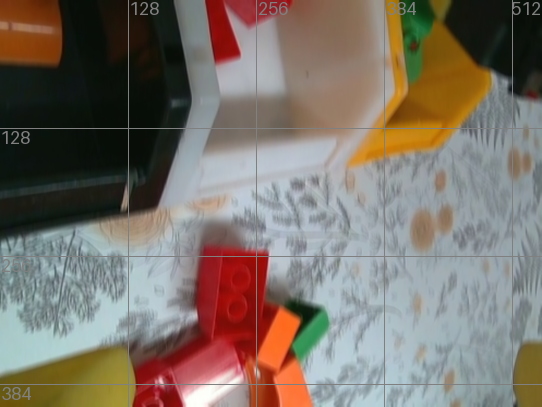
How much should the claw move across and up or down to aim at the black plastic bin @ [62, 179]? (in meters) left 0.095; up 0.014
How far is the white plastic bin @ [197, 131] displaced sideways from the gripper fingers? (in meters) left 0.047
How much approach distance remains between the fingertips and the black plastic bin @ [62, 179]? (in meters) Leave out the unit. 0.074
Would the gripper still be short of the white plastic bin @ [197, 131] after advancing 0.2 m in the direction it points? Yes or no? no
